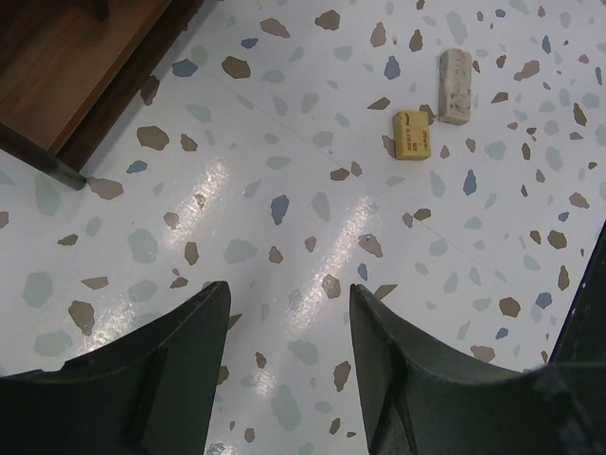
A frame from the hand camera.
How far is the spot at (580, 120) from where the picture was taken?
309 millimeters from the camera.
farther from camera: the spot at (30, 336) or the spot at (507, 74)?
The spot at (507, 74) is deeper.
Which would the camera see as farther away: the spot at (492, 191) or the spot at (213, 65)?
I'd go with the spot at (492, 191).
Which has more distance from the camera: the spot at (243, 297) or the organiser at (76, 57)?
The spot at (243, 297) is the farther one.
